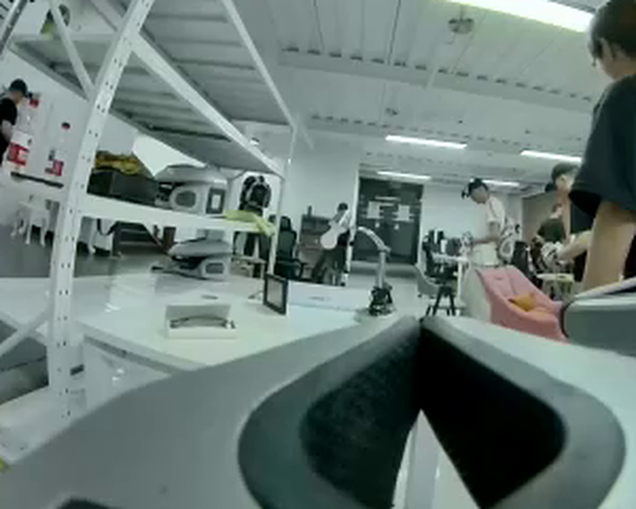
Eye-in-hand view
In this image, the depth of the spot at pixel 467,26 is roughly 5.1 ft.
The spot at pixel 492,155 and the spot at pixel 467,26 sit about 10.1 ft from each other.
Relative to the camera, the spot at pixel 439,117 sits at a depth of 12.7 ft.
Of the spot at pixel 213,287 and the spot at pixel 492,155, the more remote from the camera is the spot at pixel 492,155.
